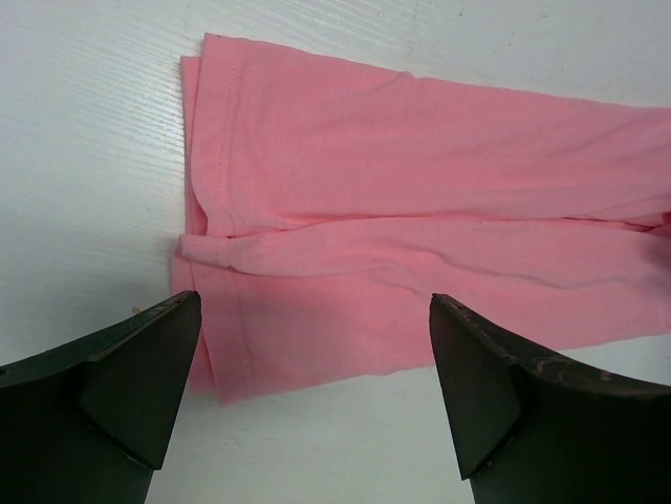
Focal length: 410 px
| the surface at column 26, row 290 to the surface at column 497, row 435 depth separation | 0.121 meters |
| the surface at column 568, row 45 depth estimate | 0.295 meters |
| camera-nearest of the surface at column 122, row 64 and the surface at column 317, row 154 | the surface at column 122, row 64 |
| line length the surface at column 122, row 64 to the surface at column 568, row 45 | 0.298 meters |
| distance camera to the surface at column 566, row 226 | 0.310 meters |
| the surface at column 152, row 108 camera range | 0.216 meters |
